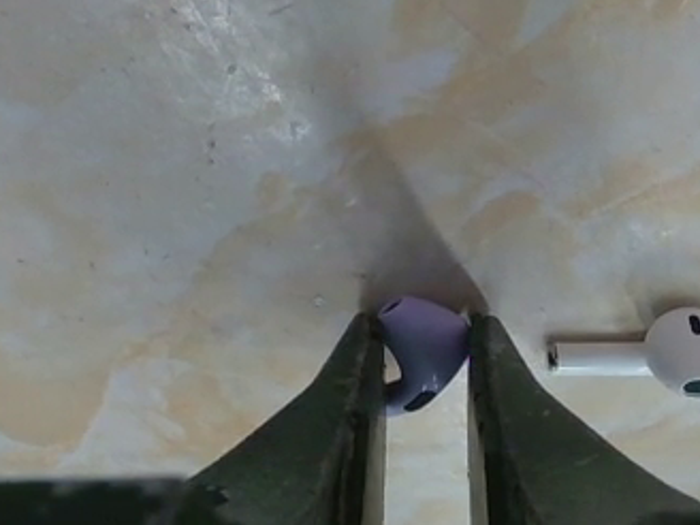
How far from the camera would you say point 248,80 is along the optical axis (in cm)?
11.7

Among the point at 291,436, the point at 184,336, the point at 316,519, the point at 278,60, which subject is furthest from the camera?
the point at 184,336

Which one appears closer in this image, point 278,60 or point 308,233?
point 278,60

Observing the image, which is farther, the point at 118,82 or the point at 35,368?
the point at 35,368

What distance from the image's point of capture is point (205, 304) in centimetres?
15.0

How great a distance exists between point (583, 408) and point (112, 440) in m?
0.10

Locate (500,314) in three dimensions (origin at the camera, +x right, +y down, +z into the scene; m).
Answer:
(0.027, 0.009, 0.146)

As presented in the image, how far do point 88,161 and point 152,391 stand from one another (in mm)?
57

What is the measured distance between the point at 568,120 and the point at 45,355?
10.7 cm

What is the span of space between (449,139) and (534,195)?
0.02 meters

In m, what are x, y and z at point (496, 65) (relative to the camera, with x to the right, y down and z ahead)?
(0.020, -0.027, 0.111)

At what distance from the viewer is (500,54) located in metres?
0.11

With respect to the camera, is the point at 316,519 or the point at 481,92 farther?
the point at 481,92

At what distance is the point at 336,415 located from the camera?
99 millimetres

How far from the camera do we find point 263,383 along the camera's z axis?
165mm

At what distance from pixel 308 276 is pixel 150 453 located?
0.221ft

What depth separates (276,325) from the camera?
0.15 metres

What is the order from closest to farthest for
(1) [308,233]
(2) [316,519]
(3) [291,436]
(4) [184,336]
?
(2) [316,519], (3) [291,436], (1) [308,233], (4) [184,336]

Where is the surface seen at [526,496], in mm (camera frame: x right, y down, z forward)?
(16, 21, 73)

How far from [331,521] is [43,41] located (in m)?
0.08

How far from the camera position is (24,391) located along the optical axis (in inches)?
6.79

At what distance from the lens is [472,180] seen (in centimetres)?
12.6

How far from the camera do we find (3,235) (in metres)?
0.14
